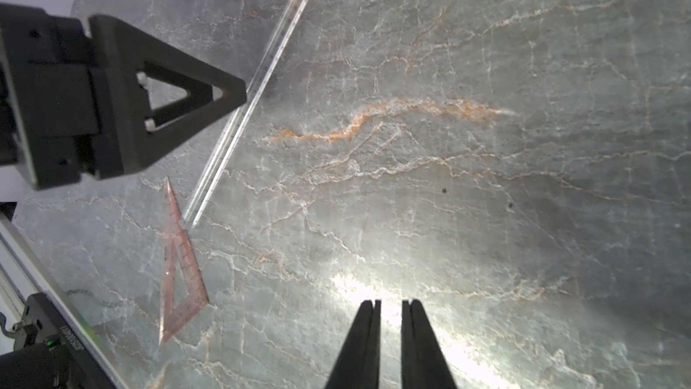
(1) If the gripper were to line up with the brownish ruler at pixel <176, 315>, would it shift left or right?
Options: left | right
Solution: left
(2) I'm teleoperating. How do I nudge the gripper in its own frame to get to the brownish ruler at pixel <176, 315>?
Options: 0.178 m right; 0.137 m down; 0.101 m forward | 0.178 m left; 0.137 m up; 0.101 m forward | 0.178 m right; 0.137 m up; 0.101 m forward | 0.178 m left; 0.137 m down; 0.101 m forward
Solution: 0.178 m left; 0.137 m down; 0.101 m forward
